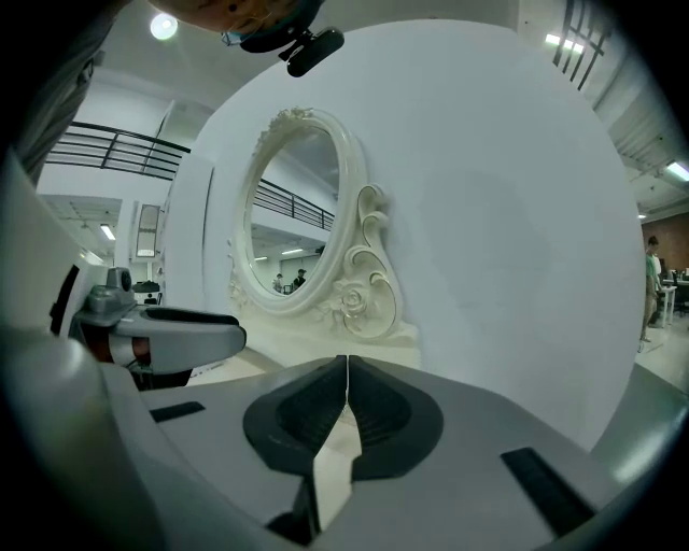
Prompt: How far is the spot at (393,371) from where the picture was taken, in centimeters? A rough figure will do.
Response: about 8 cm

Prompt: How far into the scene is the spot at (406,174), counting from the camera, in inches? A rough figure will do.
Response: about 12 in

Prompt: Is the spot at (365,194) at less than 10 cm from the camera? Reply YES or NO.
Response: NO

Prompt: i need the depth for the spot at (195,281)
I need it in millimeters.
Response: about 796 mm

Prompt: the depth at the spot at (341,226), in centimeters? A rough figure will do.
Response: about 32 cm

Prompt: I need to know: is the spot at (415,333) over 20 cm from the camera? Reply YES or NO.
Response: YES

